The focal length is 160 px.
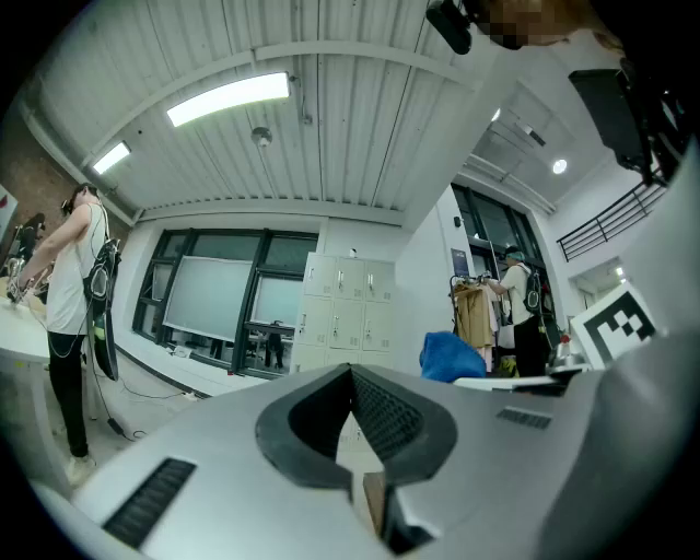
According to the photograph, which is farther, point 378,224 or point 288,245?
point 288,245

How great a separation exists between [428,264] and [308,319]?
181.2cm

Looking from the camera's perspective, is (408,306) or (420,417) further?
(408,306)

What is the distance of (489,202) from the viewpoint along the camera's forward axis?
138.94 inches

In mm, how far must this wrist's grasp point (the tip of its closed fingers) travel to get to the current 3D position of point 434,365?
80

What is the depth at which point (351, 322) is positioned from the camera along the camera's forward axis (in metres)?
1.48

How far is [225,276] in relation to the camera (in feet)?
7.55

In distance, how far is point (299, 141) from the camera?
4.784 ft

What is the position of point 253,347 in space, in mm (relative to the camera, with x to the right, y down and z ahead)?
(-1353, 920, 2067)

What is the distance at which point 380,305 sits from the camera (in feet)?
5.10

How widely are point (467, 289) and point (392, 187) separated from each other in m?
1.58

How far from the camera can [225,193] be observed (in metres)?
2.10

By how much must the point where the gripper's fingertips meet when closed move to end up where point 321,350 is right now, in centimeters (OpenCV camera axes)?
(-25.3, 54.7, 127.3)

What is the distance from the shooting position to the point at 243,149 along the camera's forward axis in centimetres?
146.9

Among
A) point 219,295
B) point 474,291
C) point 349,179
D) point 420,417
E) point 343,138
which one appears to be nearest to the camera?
point 420,417

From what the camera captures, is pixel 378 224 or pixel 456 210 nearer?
pixel 378 224

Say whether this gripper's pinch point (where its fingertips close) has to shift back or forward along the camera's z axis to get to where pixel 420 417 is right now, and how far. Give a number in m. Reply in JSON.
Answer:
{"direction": "back", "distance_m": 0.055}

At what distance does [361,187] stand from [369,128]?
0.79m

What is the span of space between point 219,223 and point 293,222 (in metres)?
1.46

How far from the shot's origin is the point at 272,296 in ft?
7.47

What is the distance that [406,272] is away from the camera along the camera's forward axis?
2179 mm

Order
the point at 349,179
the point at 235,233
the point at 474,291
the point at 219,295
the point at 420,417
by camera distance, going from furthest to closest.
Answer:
the point at 235,233 > the point at 219,295 > the point at 349,179 > the point at 474,291 > the point at 420,417

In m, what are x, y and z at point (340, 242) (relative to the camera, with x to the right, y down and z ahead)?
(-0.114, -0.556, 2.249)

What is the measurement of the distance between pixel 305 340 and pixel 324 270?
2.246 feet

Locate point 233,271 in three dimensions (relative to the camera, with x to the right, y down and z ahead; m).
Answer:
(-1.843, -0.169, 2.335)

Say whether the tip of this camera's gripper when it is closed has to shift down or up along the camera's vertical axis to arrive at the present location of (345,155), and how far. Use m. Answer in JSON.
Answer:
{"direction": "up", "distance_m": 1.506}

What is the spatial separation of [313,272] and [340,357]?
32.69 inches
